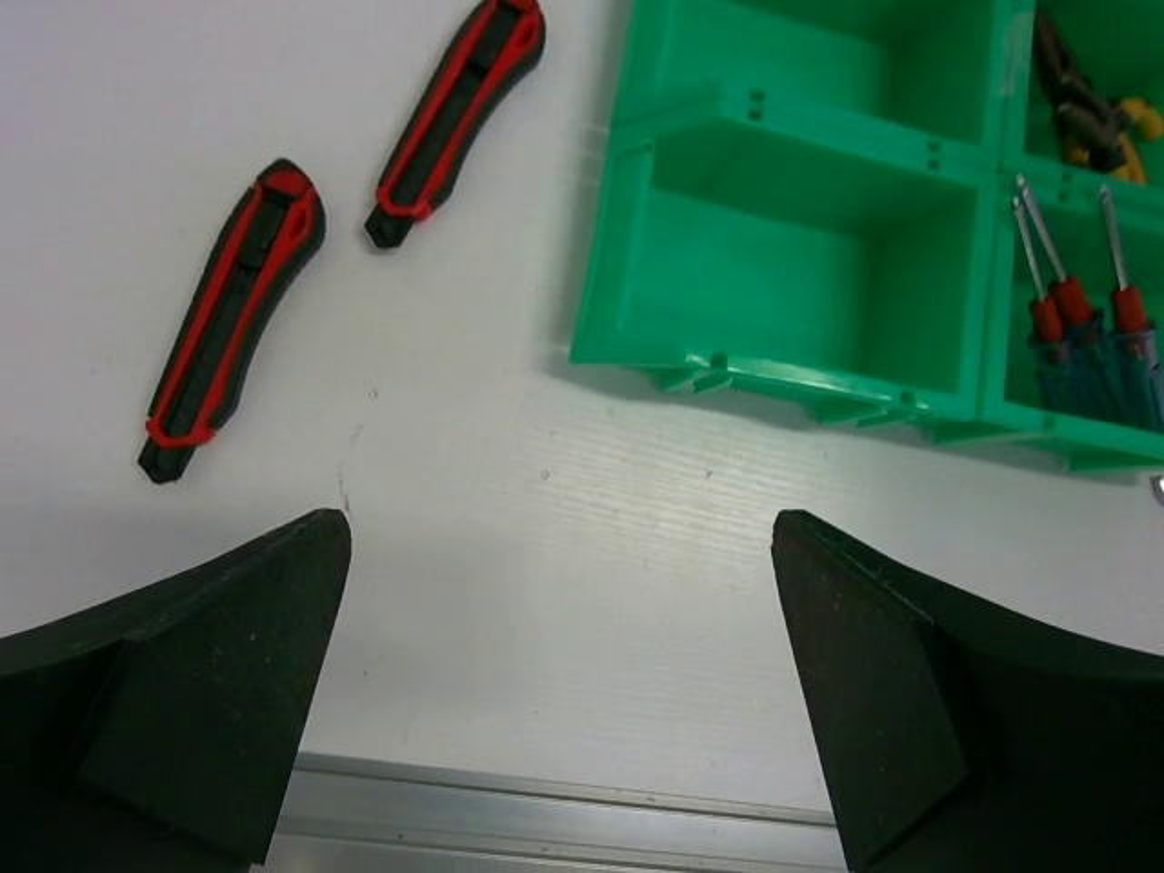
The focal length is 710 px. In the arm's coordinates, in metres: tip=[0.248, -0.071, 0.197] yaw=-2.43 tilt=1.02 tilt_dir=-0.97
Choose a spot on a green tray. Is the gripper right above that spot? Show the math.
Green tray: pixel (806, 240)
Where the gripper would land: (503, 531)
Gap right in the picture ≈ 0.164 m
Gap up in the picture ≈ 0.157 m
Picture right, in the arm's axes = (cos(yaw), sin(yaw)) = (cos(-2.43), sin(-2.43)) = (-0.757, -0.653)
Picture up, in the arm's axes = (-sin(yaw), cos(yaw)) = (0.653, -0.757)
Move = gap right × picture right + gap up × picture up = 0.164 × (-0.757, -0.653) + 0.157 × (0.653, -0.757) = (-0.022, -0.226) m
New position = tip + move = (0.248, -0.071) + (-0.022, -0.226) = (0.226, -0.297) m
Length of the move = √((-0.022)² + (-0.226)²) = 0.227 m
Lined up (within 0.02 m)? 0.227 ≥ 0.02, so no
